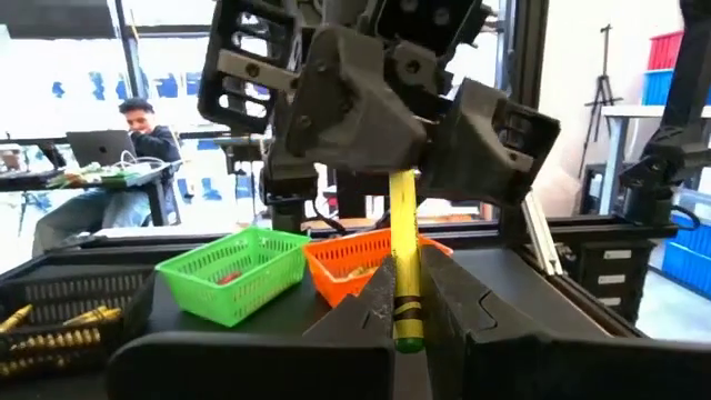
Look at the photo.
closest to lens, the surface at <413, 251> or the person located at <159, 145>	The surface at <413, 251>.
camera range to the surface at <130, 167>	1.8 m.
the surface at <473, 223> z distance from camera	0.6 m.
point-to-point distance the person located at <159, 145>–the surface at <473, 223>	2.1 m.
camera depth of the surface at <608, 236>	0.6 m.
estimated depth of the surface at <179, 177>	2.2 m.
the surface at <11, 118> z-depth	2.8 m.
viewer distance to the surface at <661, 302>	1.9 m.
